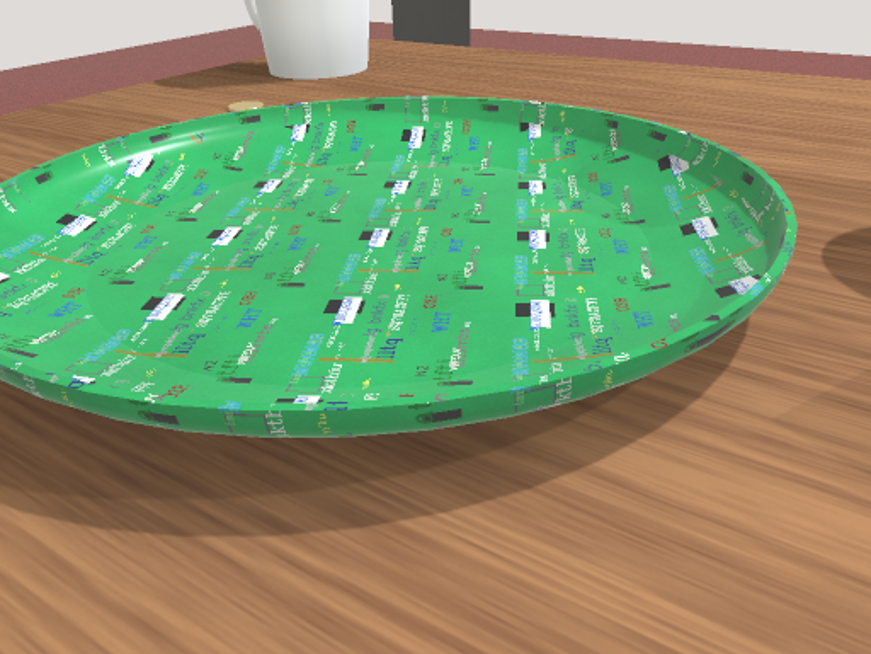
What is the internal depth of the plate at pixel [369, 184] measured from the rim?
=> 1.9 cm.
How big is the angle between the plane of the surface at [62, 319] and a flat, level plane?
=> 13°.
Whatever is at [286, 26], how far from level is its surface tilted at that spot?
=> 86°.
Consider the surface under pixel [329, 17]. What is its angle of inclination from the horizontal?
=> 86°.
